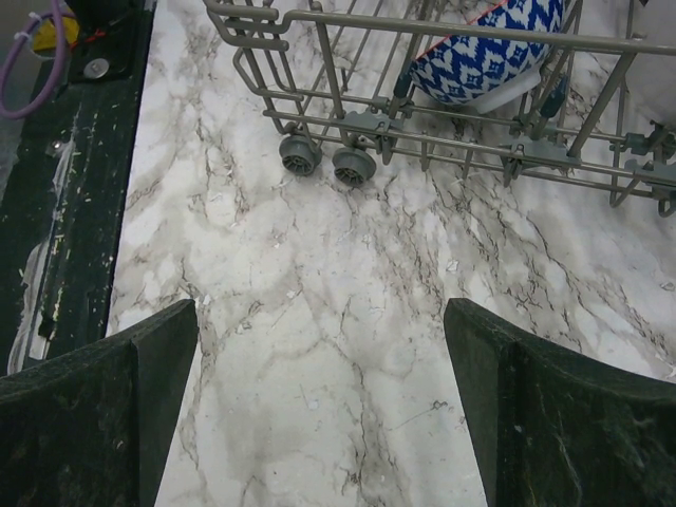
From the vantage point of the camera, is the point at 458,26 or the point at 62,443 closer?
the point at 62,443

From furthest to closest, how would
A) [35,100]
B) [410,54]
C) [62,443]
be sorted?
[35,100] > [410,54] > [62,443]

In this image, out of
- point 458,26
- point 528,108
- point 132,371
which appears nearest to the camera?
point 132,371

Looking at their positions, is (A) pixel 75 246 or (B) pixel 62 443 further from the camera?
(A) pixel 75 246

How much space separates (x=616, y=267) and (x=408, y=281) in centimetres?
14.7

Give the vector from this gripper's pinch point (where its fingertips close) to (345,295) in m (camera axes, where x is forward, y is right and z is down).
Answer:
(0.163, 0.011, 0.012)

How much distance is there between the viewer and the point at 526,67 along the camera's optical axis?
0.272 metres

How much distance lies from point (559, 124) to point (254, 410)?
303 mm

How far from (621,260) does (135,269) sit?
0.377m

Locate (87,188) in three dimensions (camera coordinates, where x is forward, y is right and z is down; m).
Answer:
(0.392, -0.241, -0.064)

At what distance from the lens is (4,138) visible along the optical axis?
43.1cm

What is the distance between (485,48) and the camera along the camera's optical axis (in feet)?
0.840

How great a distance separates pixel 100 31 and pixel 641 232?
0.574 meters

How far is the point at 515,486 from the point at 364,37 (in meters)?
0.411

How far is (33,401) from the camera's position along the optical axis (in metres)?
0.068

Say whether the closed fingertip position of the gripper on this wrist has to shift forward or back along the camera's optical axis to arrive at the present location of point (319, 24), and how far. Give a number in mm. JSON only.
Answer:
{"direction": "forward", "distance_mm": 65}

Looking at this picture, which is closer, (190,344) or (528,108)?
(190,344)

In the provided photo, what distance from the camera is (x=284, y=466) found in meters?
0.271

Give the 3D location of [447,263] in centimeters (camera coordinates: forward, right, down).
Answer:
(31.2, 8.0, 0.6)

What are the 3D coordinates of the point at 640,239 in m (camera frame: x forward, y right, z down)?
(0.299, 0.219, -0.012)

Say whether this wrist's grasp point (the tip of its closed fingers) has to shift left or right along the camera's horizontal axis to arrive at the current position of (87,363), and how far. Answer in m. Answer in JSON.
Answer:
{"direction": "left", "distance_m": 0.047}

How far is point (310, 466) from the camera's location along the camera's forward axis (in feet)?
0.882

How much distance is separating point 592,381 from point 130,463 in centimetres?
10.2

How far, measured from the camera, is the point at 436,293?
0.304 m

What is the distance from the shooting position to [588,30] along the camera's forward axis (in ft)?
1.260

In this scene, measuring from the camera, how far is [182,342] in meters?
0.134

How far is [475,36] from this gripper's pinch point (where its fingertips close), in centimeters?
14.1
